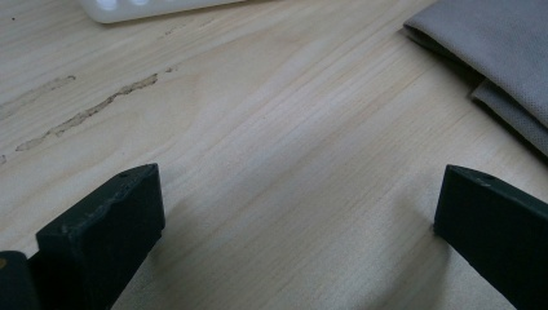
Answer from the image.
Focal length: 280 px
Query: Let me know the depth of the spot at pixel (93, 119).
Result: 11.6 centimeters
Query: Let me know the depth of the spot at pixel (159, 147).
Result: 11.0 centimeters
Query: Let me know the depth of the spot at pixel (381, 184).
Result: 10.4 centimeters
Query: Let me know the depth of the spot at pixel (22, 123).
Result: 11.5 centimeters
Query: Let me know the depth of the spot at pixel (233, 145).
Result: 11.1 centimeters
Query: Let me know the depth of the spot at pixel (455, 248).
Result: 7.9 centimeters
